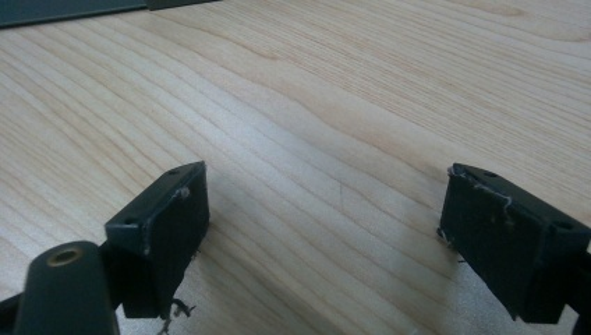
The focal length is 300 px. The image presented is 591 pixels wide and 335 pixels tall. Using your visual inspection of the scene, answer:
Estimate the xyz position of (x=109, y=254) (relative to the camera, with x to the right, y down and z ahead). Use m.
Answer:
(-0.037, 0.017, 0.060)

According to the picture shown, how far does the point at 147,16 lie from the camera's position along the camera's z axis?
152mm

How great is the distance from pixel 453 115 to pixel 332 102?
0.164ft

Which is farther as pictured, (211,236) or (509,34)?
(509,34)

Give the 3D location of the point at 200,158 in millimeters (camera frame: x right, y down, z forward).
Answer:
(-36, -4, 115)

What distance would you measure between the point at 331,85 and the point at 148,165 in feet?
0.264

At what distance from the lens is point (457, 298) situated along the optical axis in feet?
0.303

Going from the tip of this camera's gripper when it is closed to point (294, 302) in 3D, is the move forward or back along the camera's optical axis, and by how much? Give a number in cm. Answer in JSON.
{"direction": "back", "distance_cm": 2.0}

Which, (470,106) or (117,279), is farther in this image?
(470,106)

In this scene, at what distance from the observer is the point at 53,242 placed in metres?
0.100

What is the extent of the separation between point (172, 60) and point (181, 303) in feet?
0.340

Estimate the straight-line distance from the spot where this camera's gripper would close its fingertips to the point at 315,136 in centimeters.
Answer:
2.2

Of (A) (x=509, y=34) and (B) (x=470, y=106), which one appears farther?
(A) (x=509, y=34)

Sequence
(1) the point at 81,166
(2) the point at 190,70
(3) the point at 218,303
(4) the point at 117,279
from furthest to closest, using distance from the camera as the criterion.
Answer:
(2) the point at 190,70
(1) the point at 81,166
(3) the point at 218,303
(4) the point at 117,279

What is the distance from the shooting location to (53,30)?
0.482 ft

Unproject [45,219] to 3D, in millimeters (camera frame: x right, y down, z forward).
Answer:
(-86, 18, 104)

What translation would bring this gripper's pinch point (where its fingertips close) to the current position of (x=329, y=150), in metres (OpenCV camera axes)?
(0.005, -0.015, 0.004)

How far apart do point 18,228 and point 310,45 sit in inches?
5.28

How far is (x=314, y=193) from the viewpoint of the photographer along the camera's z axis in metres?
0.108

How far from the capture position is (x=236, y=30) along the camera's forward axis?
14.7cm

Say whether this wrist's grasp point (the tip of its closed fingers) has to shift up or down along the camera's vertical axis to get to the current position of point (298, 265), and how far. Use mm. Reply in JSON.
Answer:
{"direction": "down", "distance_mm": 23}

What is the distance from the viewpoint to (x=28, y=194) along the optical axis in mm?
108

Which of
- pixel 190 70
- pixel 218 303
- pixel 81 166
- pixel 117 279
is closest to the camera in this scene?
pixel 117 279

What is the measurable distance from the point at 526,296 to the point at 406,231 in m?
0.041

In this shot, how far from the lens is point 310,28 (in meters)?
0.147

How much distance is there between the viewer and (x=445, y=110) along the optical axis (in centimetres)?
12.5
